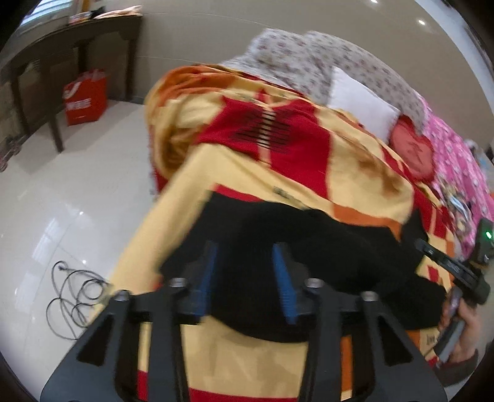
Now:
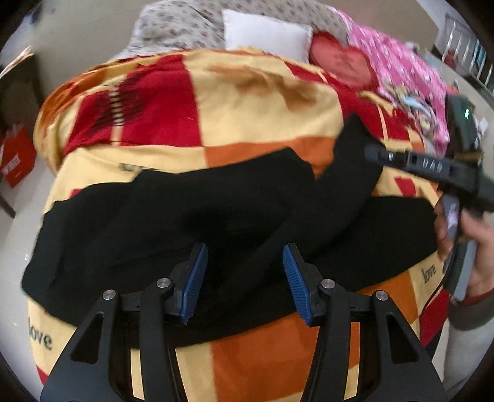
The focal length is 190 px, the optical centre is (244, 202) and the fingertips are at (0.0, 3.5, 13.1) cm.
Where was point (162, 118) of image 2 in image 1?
[301, 160]
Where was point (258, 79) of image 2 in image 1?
[372, 162]
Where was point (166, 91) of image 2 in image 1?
[311, 141]
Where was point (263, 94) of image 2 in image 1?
[372, 175]
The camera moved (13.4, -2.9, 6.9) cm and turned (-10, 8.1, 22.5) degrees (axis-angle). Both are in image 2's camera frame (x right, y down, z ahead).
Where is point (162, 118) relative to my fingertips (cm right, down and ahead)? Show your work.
In image 1: (301, 160)
Lens distortion: too large to triangulate
Depth by eye ≈ 24.3 cm
Right of the camera ≈ -12.1 cm
Down from the camera ≈ -12.4 cm
From the fingertips = (right, down, depth) - fingertips = (-12.1, -12.4, 24.3) - (0.0, 3.5, 13.1) = (-12.1, -15.9, 11.2) cm
If I closed now, would that point be between the fingertips? no
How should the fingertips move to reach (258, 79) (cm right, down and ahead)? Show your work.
In image 1: (372, 162)
Lens distortion: too large to triangulate
Depth by eye ≈ 25.1 cm
Right of the camera ≈ 2.2 cm
Down from the camera ≈ -19.1 cm
From the fingertips = (right, down, depth) - fingertips = (2.2, -19.1, 25.1) - (0.0, 3.5, 13.1) = (2.2, -22.6, 12.0) cm
If I closed now, would that point be between the fingertips? no
